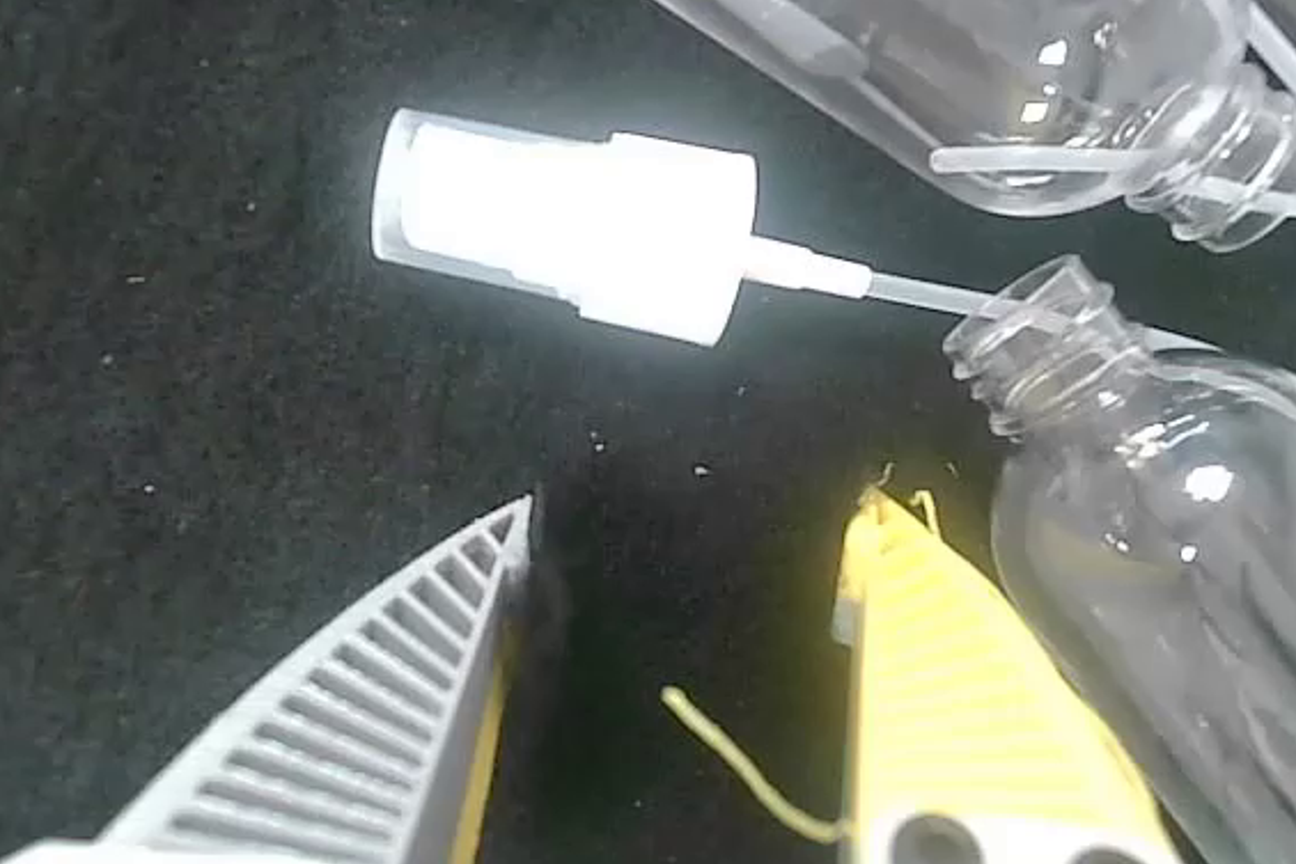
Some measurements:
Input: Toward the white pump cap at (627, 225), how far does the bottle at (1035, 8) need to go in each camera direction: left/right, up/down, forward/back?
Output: 5.0 cm to the left; 2.5 cm down; 1.0 cm forward
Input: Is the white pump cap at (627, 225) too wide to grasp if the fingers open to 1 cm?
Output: Yes
